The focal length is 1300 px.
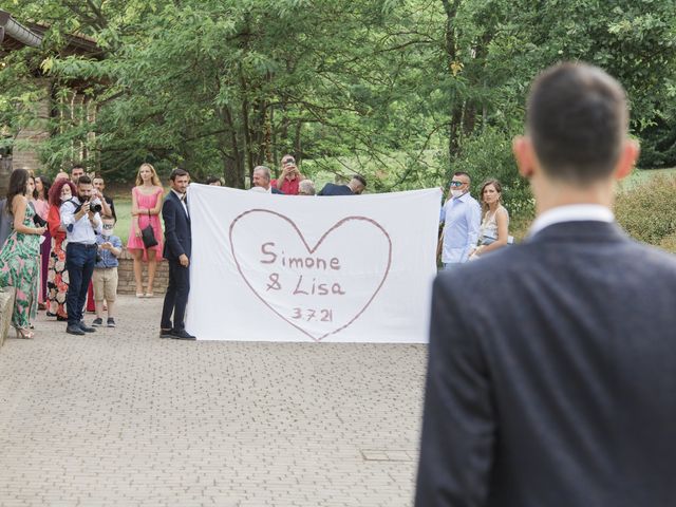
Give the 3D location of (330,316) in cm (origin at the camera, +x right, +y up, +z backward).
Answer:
(-8, -67, -1395)

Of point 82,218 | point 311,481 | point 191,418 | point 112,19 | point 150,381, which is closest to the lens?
point 311,481

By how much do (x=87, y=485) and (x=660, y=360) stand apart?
222 inches

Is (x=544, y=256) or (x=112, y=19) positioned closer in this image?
(x=544, y=256)

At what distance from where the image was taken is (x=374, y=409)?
10.3 m

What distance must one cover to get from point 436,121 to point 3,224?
1075 centimetres

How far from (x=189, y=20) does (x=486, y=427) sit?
18.0 m

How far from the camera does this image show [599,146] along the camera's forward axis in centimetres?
255

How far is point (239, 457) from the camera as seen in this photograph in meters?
8.42

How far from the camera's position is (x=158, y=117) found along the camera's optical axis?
23125 mm

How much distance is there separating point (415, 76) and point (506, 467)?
20.0 m

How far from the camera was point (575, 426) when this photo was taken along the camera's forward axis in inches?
95.8

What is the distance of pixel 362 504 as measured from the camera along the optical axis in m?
7.23

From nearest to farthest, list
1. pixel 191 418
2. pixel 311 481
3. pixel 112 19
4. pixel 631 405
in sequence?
pixel 631 405, pixel 311 481, pixel 191 418, pixel 112 19

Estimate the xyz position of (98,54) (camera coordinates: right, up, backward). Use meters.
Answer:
(-5.08, 4.23, -27.66)

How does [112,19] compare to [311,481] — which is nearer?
[311,481]

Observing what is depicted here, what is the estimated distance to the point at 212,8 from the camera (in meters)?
20.3

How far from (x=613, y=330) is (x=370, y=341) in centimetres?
1159

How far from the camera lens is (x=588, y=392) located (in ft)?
7.99

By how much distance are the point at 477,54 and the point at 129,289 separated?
22.9 ft

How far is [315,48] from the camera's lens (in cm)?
2150

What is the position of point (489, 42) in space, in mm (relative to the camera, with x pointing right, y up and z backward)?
(2509, 3488, -21562)
